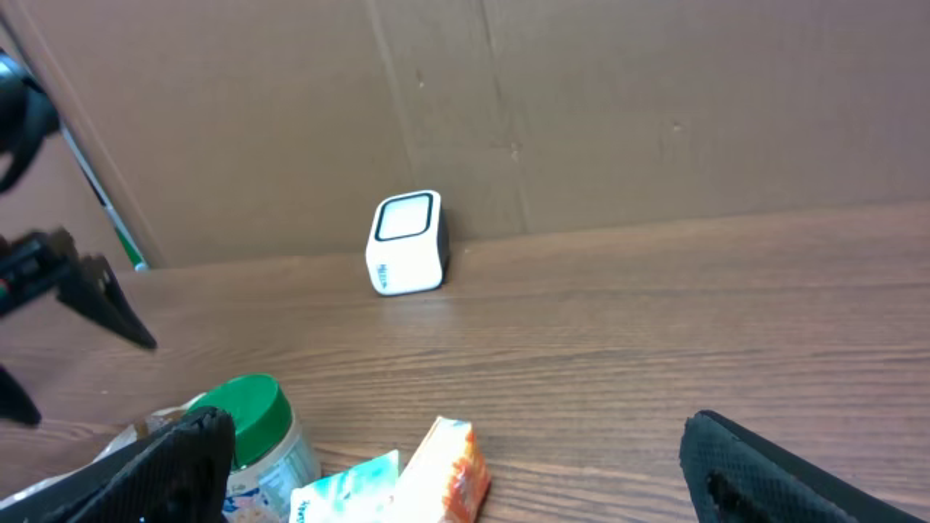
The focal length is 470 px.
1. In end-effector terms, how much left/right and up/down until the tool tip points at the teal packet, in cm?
left by 6.9 cm, then down by 17.5 cm
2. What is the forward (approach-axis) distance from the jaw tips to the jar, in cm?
13.3 cm
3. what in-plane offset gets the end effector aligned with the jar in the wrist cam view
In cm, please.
left by 11.2 cm, then down by 15.8 cm
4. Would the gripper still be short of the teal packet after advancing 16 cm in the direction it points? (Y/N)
N
